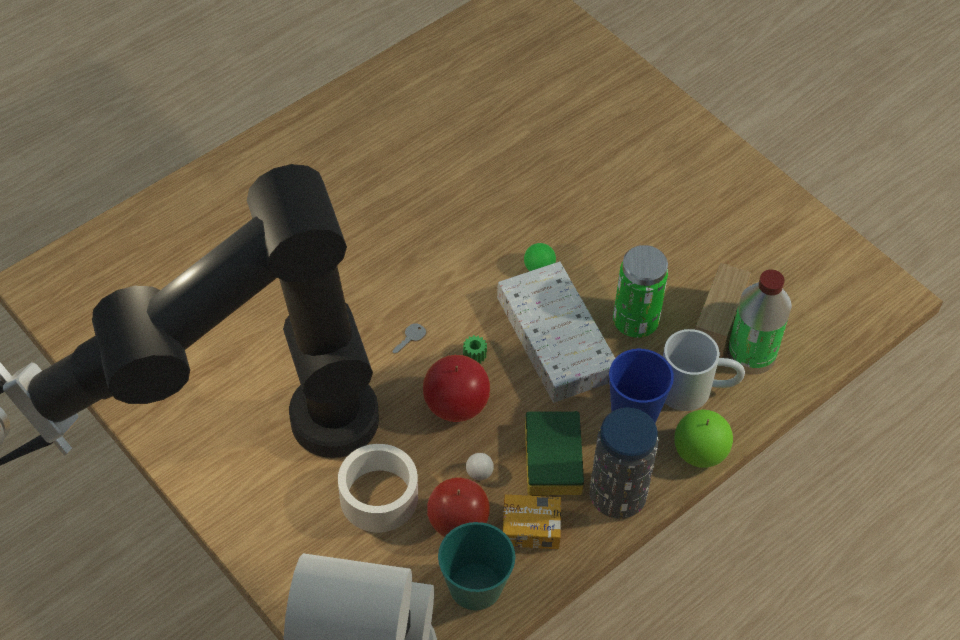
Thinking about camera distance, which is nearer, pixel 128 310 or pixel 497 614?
pixel 128 310

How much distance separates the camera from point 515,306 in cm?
208.5

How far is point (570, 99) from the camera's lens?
2.35 m

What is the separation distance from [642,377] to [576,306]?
143 millimetres

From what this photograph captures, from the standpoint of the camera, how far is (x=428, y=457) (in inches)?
78.52

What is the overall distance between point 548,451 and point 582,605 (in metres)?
0.88

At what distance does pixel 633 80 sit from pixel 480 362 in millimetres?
552

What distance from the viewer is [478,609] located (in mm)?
1874

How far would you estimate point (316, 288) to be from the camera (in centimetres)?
173.7

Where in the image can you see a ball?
(479, 466)

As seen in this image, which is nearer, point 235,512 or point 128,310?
point 128,310

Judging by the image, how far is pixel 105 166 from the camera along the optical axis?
333.0 cm

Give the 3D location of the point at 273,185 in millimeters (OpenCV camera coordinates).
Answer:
(-214, -139, 1670)

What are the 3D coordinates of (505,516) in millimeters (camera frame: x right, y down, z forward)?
(30, 233, 1914)

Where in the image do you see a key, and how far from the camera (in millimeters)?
(411, 336), 2096 millimeters

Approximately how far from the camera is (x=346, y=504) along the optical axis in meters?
1.91

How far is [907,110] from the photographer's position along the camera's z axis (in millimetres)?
3462

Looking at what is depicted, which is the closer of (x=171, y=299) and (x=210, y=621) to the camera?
(x=171, y=299)

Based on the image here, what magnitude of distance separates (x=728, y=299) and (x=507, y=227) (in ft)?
1.08
